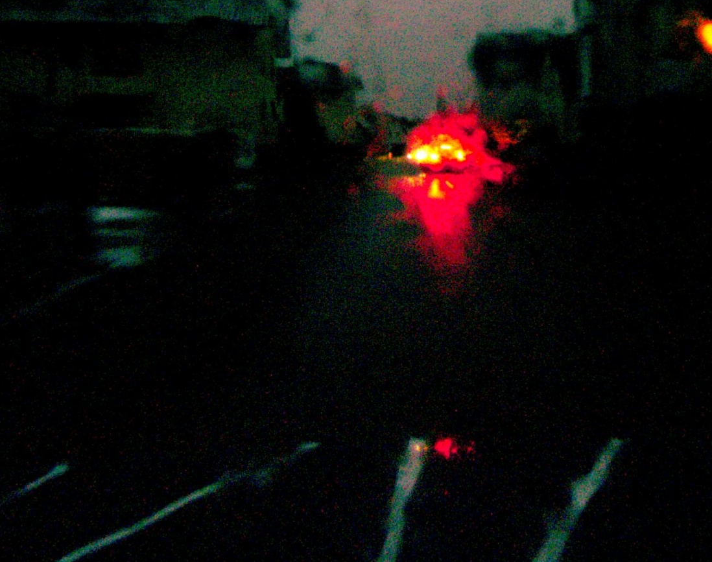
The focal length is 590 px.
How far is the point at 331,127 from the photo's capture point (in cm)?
5239

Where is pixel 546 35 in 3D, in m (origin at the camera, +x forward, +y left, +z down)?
(42.91, -15.07, -19.06)

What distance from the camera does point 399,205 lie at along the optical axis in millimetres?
14923

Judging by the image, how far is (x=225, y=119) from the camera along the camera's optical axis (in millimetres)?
24319

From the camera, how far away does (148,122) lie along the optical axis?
78.4 feet

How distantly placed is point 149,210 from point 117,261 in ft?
15.1

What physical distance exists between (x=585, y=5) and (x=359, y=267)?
17894 mm

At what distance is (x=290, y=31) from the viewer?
3170 centimetres

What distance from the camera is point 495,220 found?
38.9 feet

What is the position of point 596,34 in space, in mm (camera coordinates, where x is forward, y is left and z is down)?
(19272, -8674, -8674)

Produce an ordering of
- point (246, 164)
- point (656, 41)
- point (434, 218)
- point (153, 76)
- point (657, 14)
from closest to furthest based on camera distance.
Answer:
point (434, 218) → point (657, 14) → point (656, 41) → point (246, 164) → point (153, 76)

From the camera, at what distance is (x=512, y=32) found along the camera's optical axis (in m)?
43.4

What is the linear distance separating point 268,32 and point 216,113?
5.55 metres

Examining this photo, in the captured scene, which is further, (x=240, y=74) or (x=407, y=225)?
(x=240, y=74)

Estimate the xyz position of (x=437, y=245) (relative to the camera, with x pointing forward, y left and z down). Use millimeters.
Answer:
(9253, -1276, -535)

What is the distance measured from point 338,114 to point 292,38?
1990cm

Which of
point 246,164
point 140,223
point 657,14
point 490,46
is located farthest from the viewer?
point 490,46

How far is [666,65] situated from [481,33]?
32508mm

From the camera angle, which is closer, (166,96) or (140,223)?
(140,223)

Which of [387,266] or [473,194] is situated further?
[473,194]

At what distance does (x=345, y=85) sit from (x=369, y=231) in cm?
4353

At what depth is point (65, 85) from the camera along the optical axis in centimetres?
2470

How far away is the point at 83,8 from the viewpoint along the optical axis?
76.2 feet
